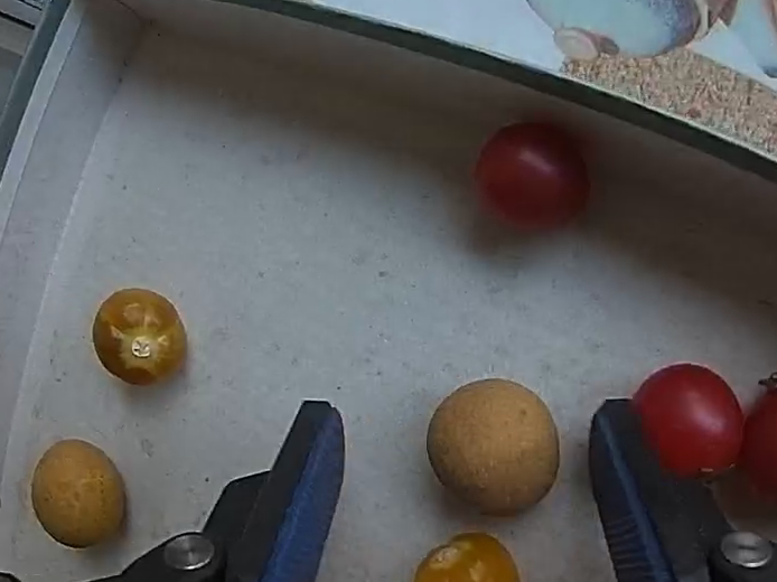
Operator: Which side of the frame, right or left, is free of the red cherry tomato seen at (689, 410)?
Robot: left
Operator: Someone sharing the camera's viewpoint is told to glance toward the tray seen at (265, 162). With 12 o'clock straight ahead, should they glance nearer 9 o'clock or 3 o'clock?
Robot: 9 o'clock
Operator: Is pulling the red cherry tomato seen at (689, 410) to the right in the photo a way to move it away from the tan round fruit seen at (495, 450)?
Robot: yes
